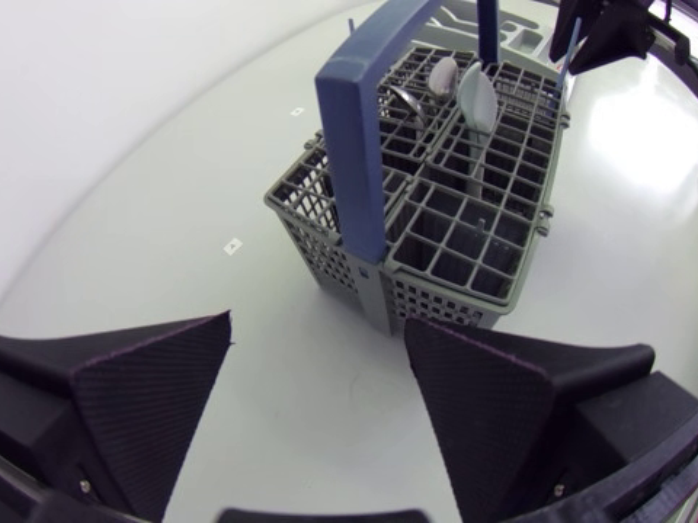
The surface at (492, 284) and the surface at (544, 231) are 4.1 cm apart.
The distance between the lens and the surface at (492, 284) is 14.1 cm.
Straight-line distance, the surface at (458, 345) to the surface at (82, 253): 52.1 cm.
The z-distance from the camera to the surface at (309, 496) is 19.9 cm.
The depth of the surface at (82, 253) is 37.6 cm.
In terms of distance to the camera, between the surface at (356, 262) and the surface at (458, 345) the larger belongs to the surface at (356, 262).
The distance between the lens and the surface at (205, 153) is 42.9 cm.
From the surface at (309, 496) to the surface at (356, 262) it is 18.2 cm.
